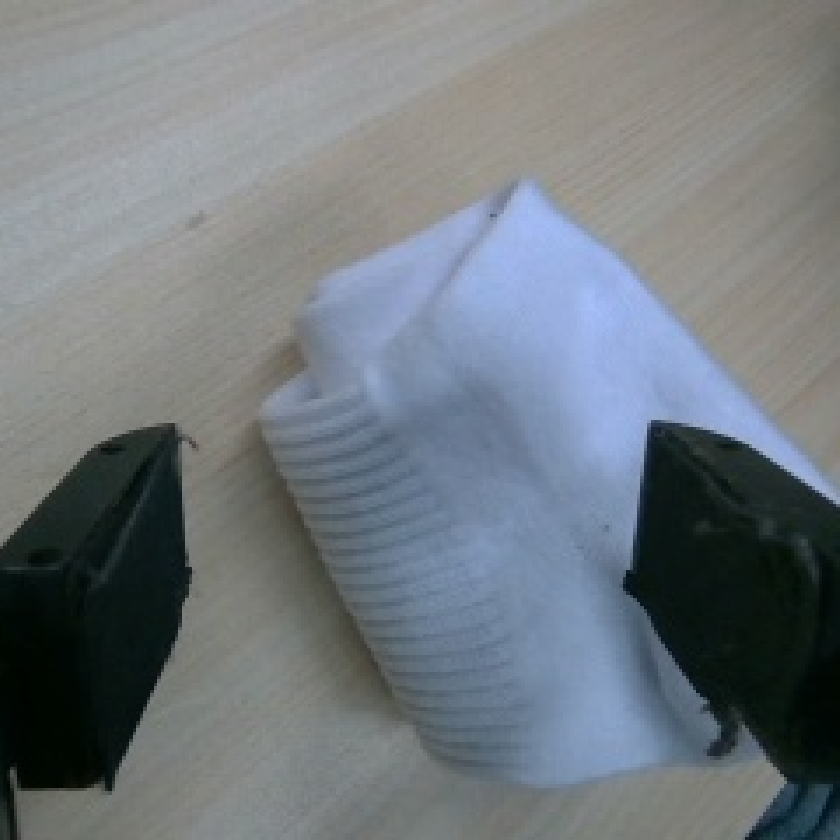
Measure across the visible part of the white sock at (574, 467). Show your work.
True size ≈ 7.8 cm
Endpoints: (375, 653), (700, 351)
Size in pixels = √((700 − 375)² + (653 − 351)²) = 444 px
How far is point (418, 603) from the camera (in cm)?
12.9
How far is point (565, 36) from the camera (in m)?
0.187
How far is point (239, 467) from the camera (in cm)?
14.7
